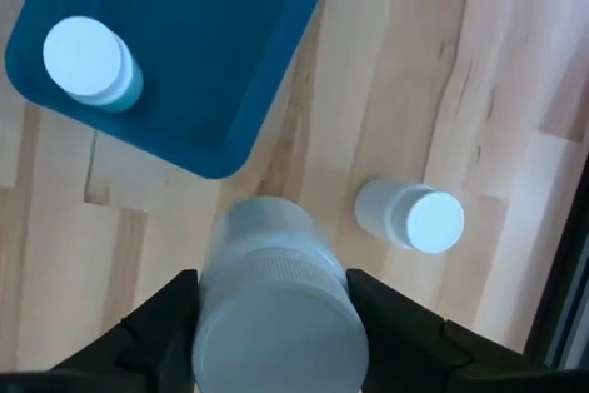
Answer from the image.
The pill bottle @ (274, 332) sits 32 millimetres from the gripper's fingertips.
